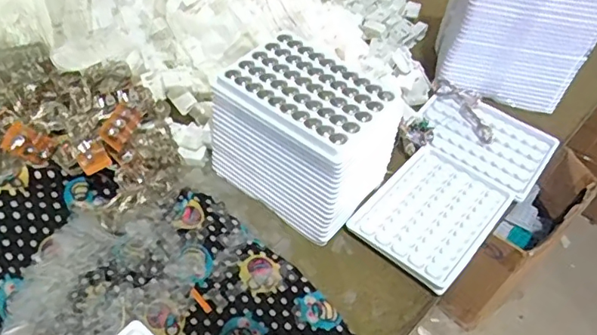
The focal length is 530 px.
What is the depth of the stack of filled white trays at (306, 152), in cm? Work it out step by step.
Edge pixels: (223, 71), (380, 184)
True span: about 16.3 cm
Apparent span = sqrt((380 - 223)^2 + (184 - 71)^2) = 193 px
Distance = focal length * true span / apparent span = 530 * 16.3 / 193 = 44.8 cm
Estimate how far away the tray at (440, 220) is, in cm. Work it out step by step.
Edge pixels: (463, 165), (393, 261)
True span: about 10.4 cm
Apparent span = sqrt((463 - 393)^2 + (261 - 165)^2) = 119 px
Distance = focal length * true span / apparent span = 530 * 10.4 / 119 = 46.3 cm
